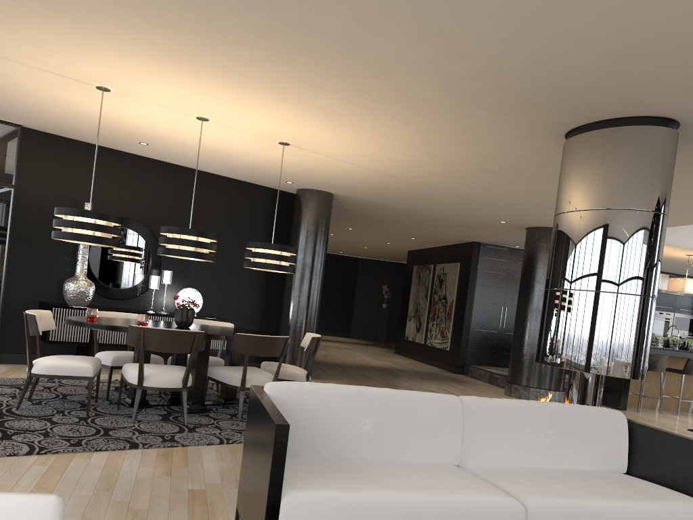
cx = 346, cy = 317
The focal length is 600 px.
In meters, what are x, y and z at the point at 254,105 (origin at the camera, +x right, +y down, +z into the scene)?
(-0.78, -1.78, 5.02)

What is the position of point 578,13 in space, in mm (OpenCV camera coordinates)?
(1142, -1493, 2936)

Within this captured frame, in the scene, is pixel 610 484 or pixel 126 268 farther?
pixel 126 268

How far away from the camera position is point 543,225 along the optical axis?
30.2ft

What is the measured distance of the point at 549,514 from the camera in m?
2.33

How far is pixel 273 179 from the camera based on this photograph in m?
8.15

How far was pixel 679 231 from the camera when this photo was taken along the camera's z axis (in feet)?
31.9

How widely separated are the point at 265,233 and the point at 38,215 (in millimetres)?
3037

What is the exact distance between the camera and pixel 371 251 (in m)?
17.3

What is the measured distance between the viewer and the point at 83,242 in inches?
199

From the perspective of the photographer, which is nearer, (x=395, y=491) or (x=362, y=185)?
(x=395, y=491)

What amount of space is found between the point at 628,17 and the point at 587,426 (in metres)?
2.04

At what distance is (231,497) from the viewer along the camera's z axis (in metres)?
3.41

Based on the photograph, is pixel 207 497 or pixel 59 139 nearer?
pixel 207 497

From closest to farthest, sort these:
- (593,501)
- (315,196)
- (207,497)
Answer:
(593,501) → (207,497) → (315,196)

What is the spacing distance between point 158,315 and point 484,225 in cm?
548

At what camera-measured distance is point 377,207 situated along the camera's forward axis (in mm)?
9454

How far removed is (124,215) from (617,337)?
236 inches

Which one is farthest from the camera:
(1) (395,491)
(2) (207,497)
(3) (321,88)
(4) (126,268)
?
(4) (126,268)

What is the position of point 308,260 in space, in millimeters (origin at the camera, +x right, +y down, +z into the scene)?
(-548, -816, 8569)

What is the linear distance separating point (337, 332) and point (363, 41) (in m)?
16.6

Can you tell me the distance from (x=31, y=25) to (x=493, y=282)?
32.5 ft

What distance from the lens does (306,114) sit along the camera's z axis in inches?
200
